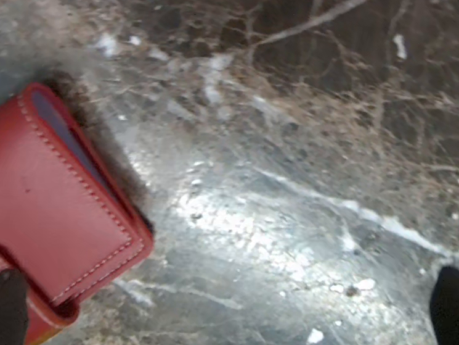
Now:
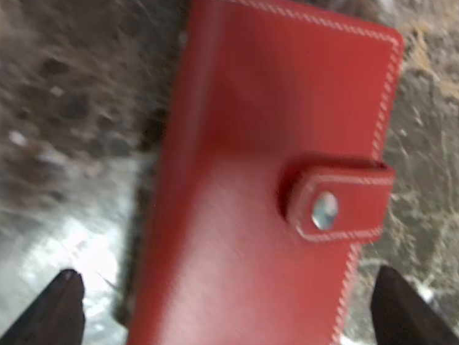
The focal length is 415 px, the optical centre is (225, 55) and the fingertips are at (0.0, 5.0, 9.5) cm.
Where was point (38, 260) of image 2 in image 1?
[153, 128]
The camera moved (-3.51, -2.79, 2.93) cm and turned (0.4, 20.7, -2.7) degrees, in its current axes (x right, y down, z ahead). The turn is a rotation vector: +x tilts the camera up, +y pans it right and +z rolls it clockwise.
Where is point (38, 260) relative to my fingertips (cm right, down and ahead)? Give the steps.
Match in image 1: (153, 128)
Lens distortion: small
Corrected for the turn = (153, 128) rotated by (-0.4, -20.7, 2.7) degrees = (-24, 134)
Parallax in y = 134 − 260 = -126 px
Pixels from centre = 134 − 55 = 79 px
Depth = (focal length × move down − pixels from centre × move ahead) / parallax = (415 × (-2.79) − 79 × 2.93) / (-126) = (-1157.85 − 231.47) / (-126) = -1389.32 / (-126) = 11.0 cm
Right of the camera ≈ -4.9 cm
Down from the camera ≈ 5.1 cm
Offset = (right, down, depth) − fingertips = (-4.9, 5.1, 11.0) − (0.0, 5.0, 9.5) = (-4.9, 0.1, 1.5) cm
Between the fingers? maybe
